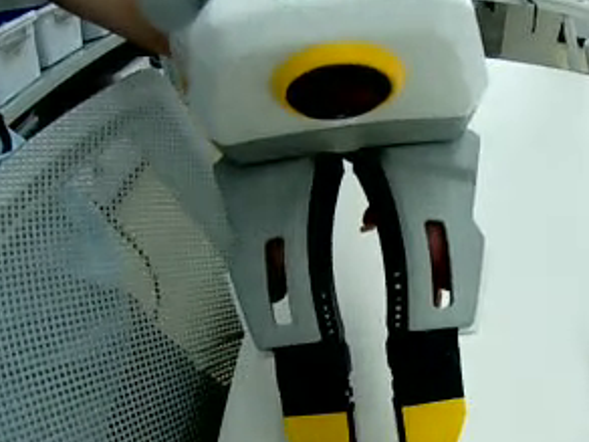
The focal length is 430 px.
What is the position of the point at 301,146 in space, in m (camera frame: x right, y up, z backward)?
(0.002, 0.022, -0.126)

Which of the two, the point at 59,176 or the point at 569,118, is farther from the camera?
the point at 569,118

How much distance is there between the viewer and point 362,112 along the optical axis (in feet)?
0.322

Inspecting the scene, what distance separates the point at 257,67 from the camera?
8.4 cm

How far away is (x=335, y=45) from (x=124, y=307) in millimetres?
234

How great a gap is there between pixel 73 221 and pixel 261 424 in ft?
0.528

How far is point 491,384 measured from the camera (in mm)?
208

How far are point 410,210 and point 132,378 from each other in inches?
8.20

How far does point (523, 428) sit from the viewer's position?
0.599 ft

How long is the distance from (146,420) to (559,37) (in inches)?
110.39

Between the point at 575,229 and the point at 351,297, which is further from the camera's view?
the point at 575,229

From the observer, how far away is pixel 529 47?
2210 mm

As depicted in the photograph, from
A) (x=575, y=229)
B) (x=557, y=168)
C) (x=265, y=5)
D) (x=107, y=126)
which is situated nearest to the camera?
(x=265, y=5)

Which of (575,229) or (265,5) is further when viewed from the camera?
(575,229)

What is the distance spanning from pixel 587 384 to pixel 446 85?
0.211m

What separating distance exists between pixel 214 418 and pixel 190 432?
24 millimetres

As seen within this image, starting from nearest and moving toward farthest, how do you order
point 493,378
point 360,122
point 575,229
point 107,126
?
1. point 360,122
2. point 493,378
3. point 107,126
4. point 575,229

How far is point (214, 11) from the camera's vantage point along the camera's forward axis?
7.7 cm

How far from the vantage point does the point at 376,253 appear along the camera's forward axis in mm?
302

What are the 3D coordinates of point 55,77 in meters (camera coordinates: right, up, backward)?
(-0.869, 0.538, -1.300)

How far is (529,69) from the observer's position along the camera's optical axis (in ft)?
2.012

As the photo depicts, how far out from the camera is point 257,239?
0.448 feet

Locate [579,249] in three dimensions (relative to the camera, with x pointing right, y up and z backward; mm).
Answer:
(221, -15, -280)
